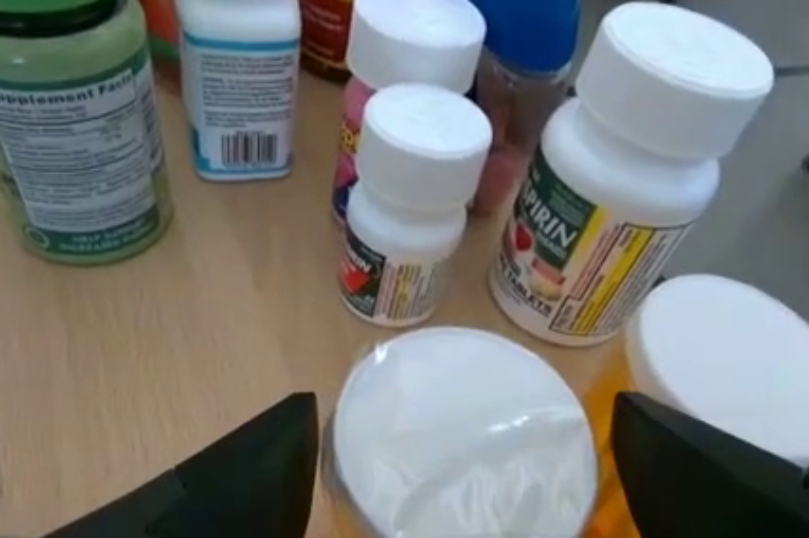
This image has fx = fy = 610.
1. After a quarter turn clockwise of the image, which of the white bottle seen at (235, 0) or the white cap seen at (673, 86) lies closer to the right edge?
the white bottle
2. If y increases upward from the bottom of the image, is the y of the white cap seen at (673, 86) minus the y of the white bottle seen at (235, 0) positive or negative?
negative
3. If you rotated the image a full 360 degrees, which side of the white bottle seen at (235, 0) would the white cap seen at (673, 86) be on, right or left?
right
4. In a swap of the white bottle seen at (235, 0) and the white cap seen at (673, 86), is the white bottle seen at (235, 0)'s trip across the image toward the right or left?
right
